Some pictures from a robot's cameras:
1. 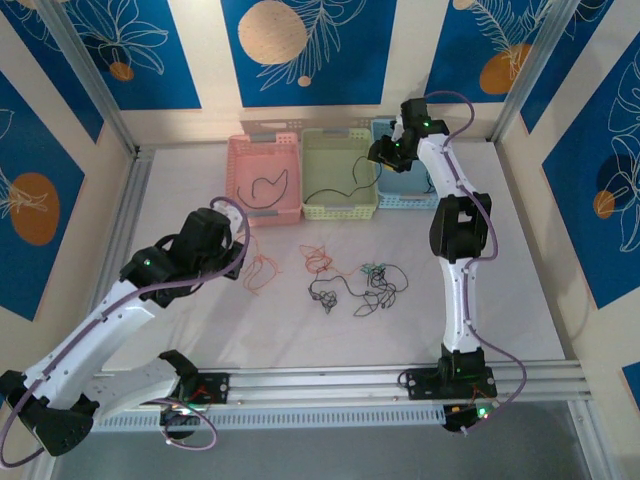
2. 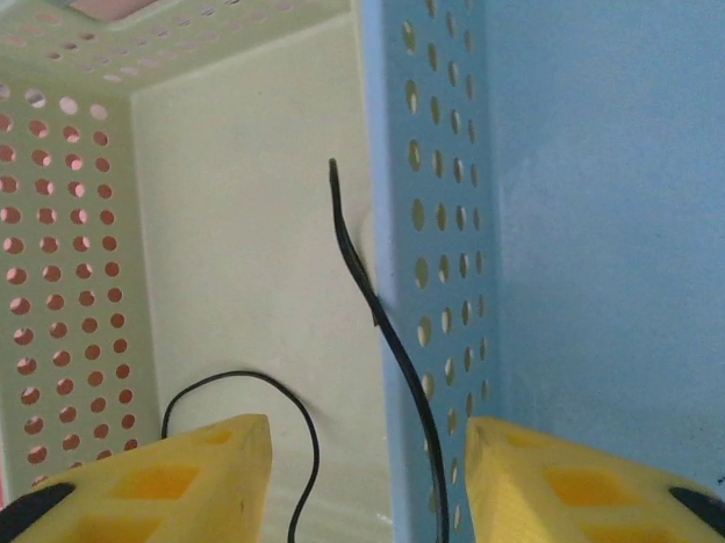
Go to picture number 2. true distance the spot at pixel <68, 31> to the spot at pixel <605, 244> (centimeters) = 23.6
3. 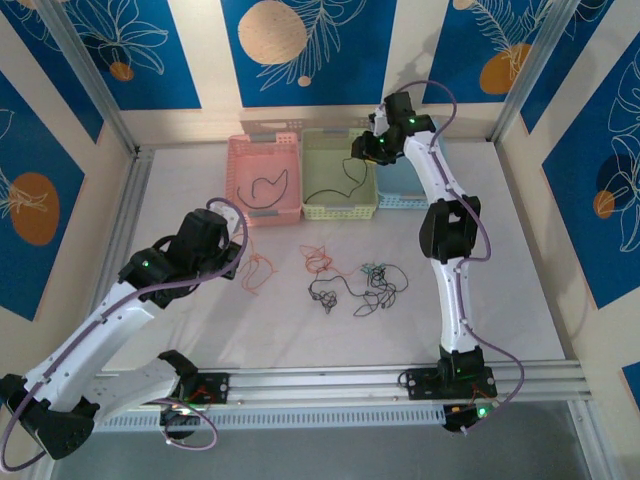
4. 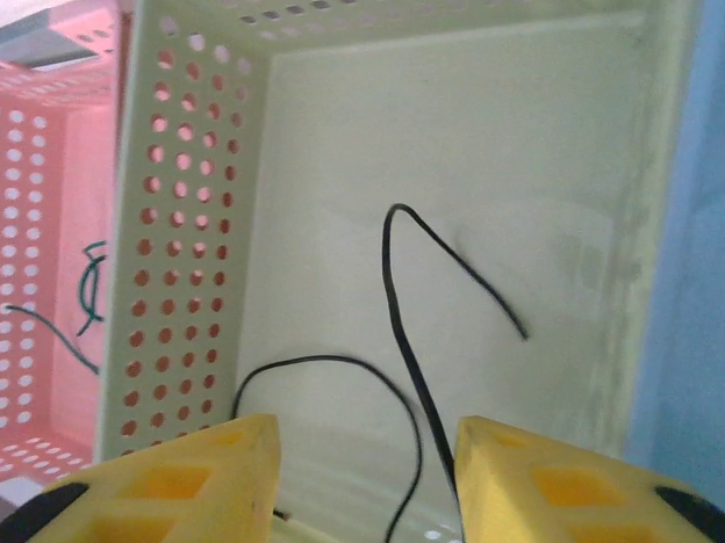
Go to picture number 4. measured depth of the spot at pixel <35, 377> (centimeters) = 36.7
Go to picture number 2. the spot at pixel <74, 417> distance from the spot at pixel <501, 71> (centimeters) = 26.2
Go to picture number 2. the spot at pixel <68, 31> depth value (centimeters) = 19.8
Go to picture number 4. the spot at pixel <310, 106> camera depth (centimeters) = 25.1
